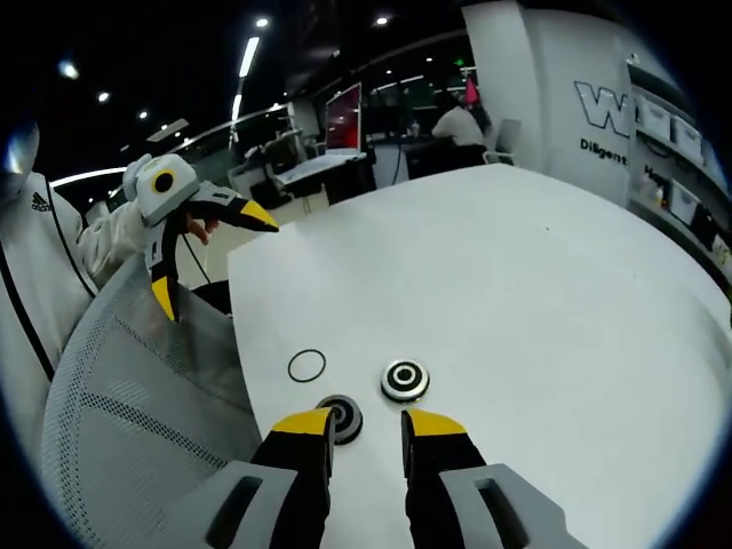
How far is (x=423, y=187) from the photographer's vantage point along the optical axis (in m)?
0.668

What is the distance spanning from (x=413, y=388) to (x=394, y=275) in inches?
7.46

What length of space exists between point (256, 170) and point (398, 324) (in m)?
3.447

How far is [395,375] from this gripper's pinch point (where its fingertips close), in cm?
7.8

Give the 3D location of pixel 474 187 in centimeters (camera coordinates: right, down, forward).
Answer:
(31.1, -30.3, 63.1)

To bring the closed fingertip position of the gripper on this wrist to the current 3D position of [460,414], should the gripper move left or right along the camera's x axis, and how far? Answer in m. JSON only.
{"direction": "right", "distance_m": 0.075}

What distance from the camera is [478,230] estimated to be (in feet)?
1.379

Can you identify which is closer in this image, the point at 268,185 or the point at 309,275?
the point at 309,275

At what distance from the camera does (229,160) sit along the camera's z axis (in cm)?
344.6

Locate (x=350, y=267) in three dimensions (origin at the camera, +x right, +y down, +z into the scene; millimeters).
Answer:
(-31, -34, 384)

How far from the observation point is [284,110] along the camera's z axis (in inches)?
136.16

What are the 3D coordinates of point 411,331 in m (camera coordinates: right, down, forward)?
(0.046, 0.048, 0.265)

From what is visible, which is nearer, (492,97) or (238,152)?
(492,97)

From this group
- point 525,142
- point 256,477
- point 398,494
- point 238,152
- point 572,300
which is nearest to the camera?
point 256,477

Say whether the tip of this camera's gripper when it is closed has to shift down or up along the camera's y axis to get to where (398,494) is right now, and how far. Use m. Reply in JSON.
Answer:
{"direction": "down", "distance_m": 0.097}

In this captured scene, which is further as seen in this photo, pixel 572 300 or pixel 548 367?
pixel 572 300

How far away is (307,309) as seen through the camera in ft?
1.056

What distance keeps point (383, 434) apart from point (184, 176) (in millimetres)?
328

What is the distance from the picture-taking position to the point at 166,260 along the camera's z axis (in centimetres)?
18.3

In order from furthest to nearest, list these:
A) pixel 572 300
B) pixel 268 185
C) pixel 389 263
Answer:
pixel 268 185 > pixel 389 263 > pixel 572 300

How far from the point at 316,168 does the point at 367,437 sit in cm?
68.6

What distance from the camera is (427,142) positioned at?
5.807 ft

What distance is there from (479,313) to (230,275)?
458mm

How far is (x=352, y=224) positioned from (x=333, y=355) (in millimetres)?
336

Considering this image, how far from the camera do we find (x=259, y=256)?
0.479 metres

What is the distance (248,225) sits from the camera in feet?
0.748

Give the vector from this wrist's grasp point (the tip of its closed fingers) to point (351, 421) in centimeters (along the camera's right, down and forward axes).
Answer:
(-1.9, 4.6, 5.0)
